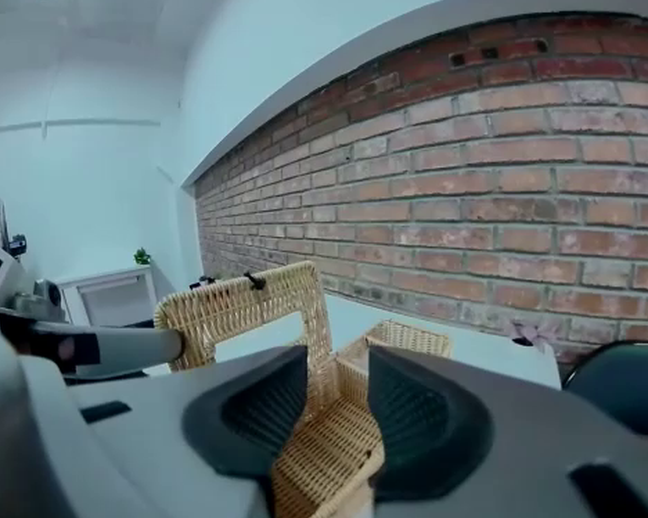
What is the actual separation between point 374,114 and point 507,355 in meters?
0.626

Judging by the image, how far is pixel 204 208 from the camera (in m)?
1.645

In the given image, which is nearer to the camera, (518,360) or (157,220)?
(518,360)

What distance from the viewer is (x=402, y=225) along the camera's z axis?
47.8 cm

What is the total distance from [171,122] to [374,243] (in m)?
2.417

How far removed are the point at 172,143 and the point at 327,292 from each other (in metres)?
2.216

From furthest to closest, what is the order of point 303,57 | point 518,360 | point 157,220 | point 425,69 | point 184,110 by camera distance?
point 157,220 > point 184,110 > point 303,57 > point 425,69 > point 518,360

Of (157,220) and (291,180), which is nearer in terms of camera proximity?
(291,180)

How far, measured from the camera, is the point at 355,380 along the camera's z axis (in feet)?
0.807

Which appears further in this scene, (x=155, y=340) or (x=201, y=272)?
(x=201, y=272)

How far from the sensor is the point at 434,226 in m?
0.424

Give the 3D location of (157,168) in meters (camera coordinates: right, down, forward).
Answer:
(-1.648, -0.849, 1.638)

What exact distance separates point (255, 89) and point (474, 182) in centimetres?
75.7

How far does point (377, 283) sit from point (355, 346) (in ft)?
0.982

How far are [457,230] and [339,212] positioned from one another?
333 millimetres

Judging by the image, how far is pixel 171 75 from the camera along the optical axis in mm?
1464

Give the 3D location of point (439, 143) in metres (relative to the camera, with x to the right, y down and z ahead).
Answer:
(0.250, -0.249, 0.373)

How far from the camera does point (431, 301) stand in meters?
0.458

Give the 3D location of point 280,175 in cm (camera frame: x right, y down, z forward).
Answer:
(-17.8, -33.4, 79.0)

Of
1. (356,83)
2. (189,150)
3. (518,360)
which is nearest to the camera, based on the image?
(518,360)

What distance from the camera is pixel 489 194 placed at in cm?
32.7

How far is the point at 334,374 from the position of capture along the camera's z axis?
0.859ft

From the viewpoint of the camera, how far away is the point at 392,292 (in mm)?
530
